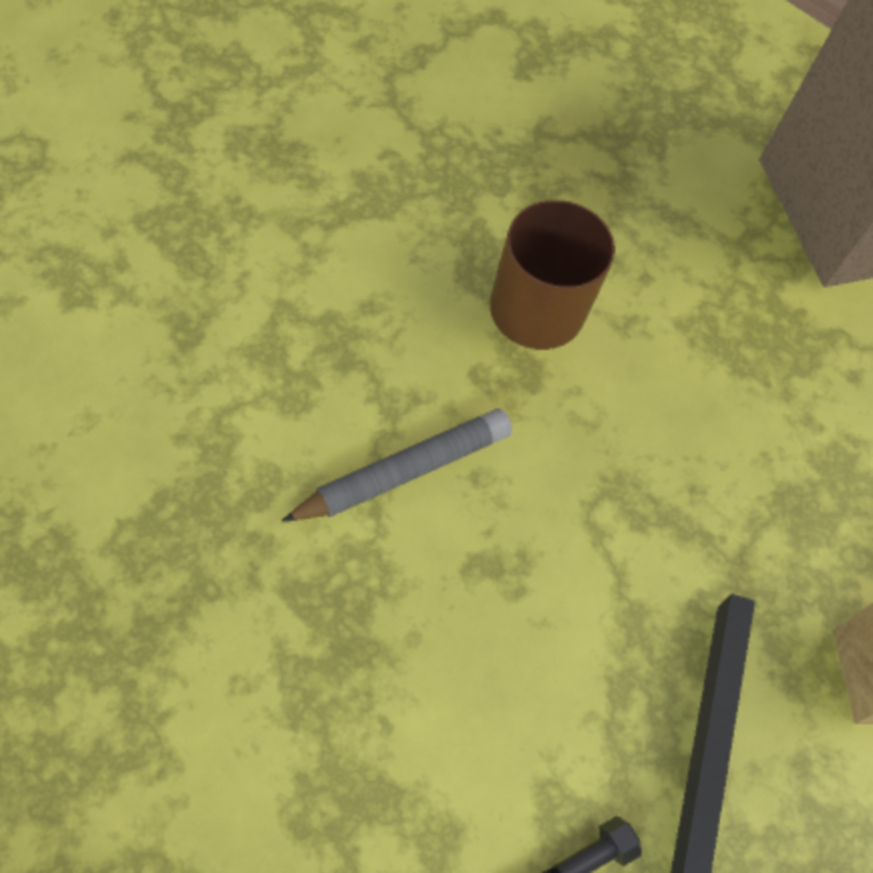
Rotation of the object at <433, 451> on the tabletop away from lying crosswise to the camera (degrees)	29
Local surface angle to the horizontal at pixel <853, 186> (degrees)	90
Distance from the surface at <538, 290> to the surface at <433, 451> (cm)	9
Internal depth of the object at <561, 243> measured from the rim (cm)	5
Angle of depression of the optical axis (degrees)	63
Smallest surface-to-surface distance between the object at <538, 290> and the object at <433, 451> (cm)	4
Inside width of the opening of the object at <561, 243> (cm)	5
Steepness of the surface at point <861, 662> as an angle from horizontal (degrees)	90
